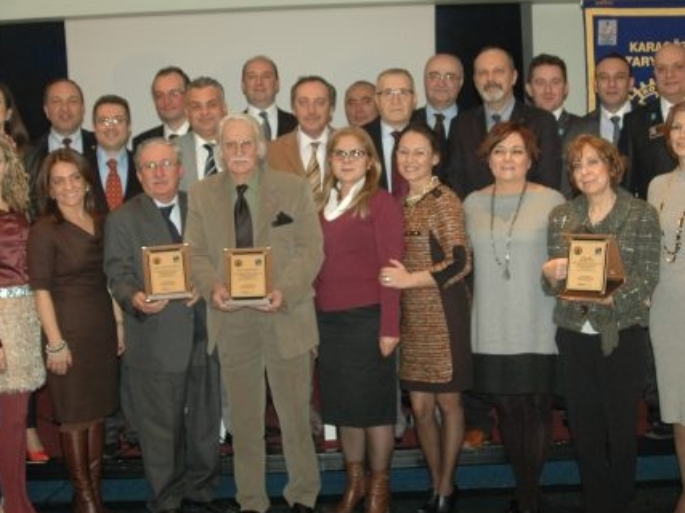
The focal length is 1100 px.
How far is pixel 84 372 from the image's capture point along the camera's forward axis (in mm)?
4895

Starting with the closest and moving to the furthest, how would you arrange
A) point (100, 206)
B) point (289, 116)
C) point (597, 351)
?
point (597, 351) < point (100, 206) < point (289, 116)

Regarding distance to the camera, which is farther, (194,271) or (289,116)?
(289,116)

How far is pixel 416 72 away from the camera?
33.1ft

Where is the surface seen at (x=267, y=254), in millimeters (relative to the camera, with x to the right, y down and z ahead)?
(-320, -10, 4670)

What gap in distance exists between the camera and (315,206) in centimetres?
490

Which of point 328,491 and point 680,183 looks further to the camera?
point 328,491

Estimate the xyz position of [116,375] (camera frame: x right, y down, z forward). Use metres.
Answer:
(-1.03, 0.55, 5.03)

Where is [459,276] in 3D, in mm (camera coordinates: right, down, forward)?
(506, 87, 4780)

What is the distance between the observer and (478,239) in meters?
4.82

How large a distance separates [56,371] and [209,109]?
1.61m

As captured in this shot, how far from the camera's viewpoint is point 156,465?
16.7 feet

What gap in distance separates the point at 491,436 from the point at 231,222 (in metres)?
1.85

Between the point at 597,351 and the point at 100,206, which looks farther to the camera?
the point at 100,206

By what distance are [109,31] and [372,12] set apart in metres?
2.41

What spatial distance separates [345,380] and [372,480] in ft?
1.61

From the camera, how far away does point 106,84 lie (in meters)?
10.1

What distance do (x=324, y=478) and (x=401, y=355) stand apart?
93 centimetres

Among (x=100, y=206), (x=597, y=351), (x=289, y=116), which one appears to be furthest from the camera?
(x=289, y=116)

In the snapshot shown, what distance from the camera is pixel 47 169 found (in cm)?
488

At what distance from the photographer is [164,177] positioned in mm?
4978

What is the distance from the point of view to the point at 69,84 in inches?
241

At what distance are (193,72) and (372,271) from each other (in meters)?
5.72
